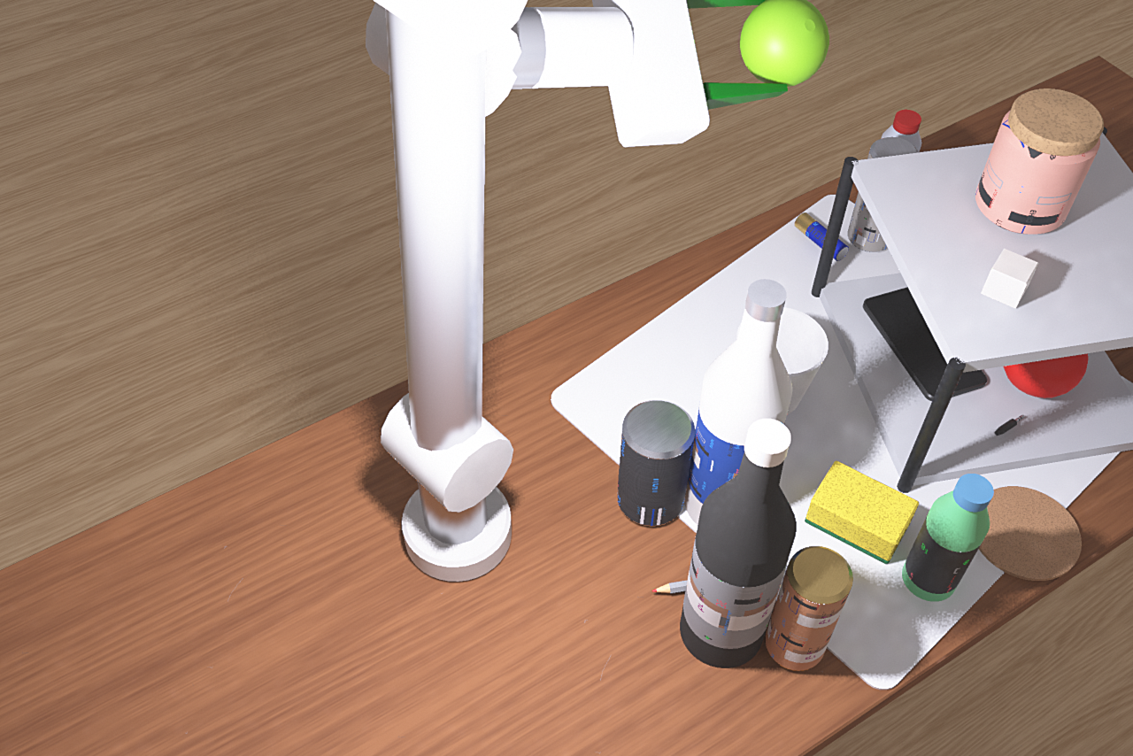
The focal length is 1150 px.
Say which is more distant from the camera: the battery at x=818, y=234 or the bottle at x=949, y=539.
A) the battery B) the bottle
Answer:
A
The block at x=1009, y=278 and point x=820, y=274: which is further from the camera?
A) point x=820, y=274 B) the block at x=1009, y=278
Answer:
A
the depth at the plug at x=1007, y=426?
A) 45.6 inches B) 73.5 inches
Answer:
A
how far away is the block at x=1009, y=278 from the battery at x=818, y=234
A) 13.8 inches B) 9.5 inches
Answer:
A
